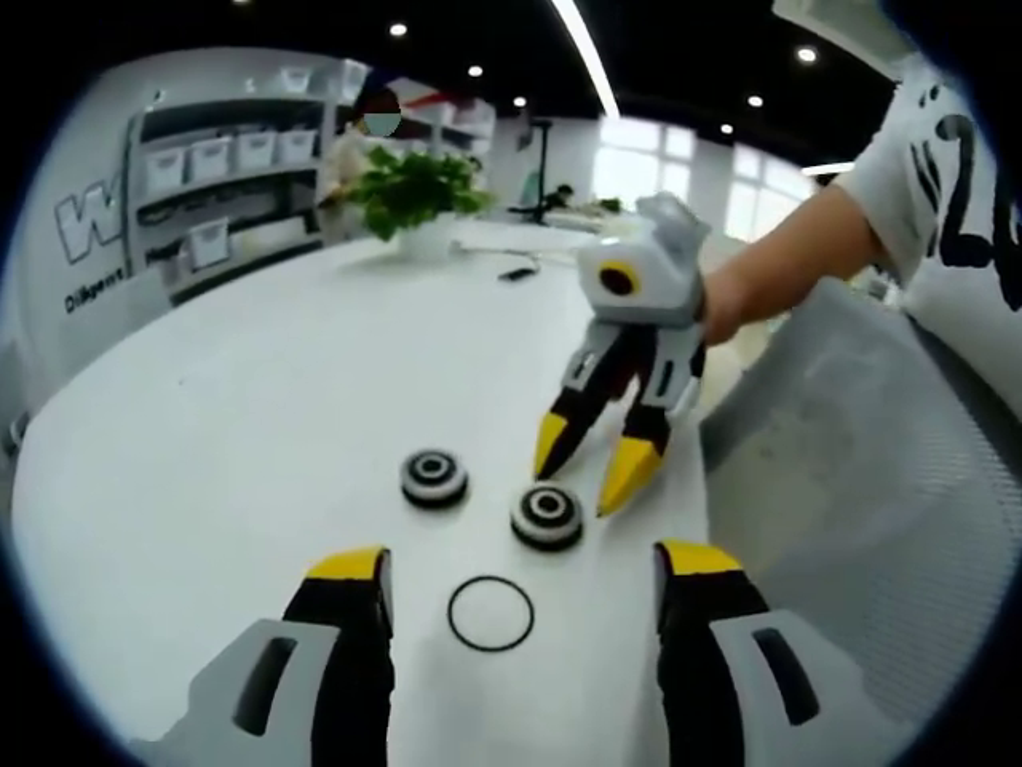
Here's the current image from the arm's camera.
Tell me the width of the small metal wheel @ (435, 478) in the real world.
4.1 cm
